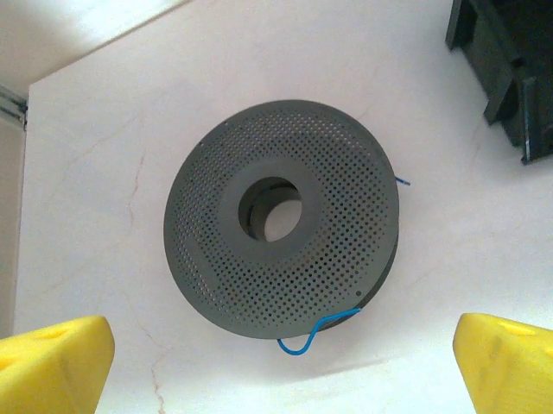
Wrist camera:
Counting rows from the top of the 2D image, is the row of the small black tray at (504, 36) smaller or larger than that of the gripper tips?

Smaller.

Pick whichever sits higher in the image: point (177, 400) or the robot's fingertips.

The robot's fingertips.

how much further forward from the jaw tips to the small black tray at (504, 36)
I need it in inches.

8.0 inches.

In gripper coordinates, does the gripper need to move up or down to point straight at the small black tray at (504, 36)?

Up.

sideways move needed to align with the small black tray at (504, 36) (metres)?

Right by 0.161 metres.

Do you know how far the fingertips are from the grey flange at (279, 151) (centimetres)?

20.6 centimetres.

